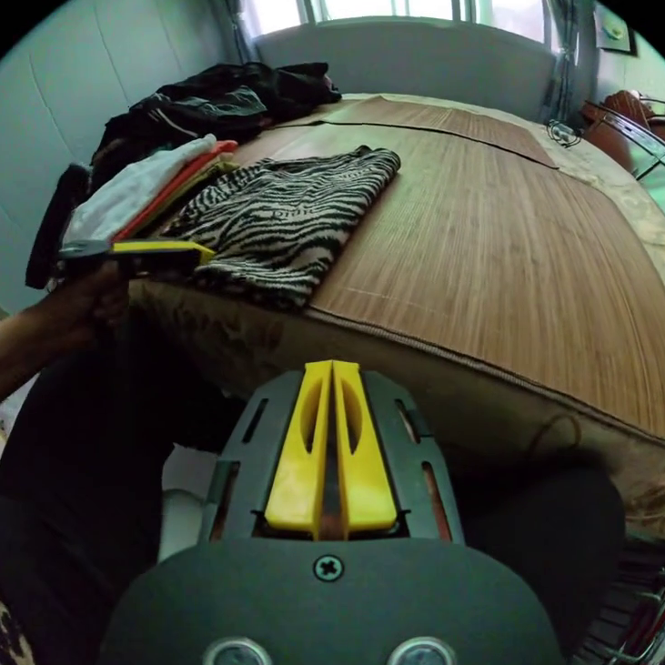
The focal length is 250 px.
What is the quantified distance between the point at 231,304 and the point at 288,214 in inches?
5.92

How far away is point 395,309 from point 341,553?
23.3 centimetres

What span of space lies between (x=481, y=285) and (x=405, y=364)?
140 mm

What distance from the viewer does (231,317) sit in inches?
12.09

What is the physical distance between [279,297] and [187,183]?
0.509m

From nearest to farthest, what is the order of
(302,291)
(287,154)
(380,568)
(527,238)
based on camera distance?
(380,568)
(302,291)
(527,238)
(287,154)

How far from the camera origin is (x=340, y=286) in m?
0.282

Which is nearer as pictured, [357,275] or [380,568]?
[380,568]

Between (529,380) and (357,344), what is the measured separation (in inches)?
6.83

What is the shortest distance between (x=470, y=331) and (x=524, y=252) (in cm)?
19.5

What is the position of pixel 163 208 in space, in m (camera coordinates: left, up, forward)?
(0.390, 0.306, 0.490)

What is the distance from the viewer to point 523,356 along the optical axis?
20.8cm

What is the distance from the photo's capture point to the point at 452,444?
0.245 m

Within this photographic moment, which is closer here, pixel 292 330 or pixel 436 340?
pixel 436 340

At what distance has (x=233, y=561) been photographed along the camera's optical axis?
37 mm

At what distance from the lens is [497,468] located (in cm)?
23.2

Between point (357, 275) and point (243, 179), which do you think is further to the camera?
point (243, 179)

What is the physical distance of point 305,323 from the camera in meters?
0.269

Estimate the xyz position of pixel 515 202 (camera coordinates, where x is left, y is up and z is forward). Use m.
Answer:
(-0.344, 0.266, 0.384)

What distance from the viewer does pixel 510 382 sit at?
0.641ft

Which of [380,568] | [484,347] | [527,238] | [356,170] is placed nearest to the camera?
[380,568]

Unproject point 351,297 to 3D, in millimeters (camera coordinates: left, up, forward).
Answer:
(-20, 38, 270)

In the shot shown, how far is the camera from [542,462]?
0.192 metres
